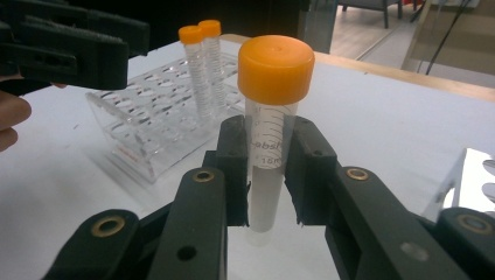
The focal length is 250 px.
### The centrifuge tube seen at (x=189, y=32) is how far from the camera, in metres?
0.223 metres

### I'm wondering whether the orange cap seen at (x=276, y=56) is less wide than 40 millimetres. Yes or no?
yes

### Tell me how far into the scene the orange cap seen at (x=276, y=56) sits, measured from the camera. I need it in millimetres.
59 millimetres

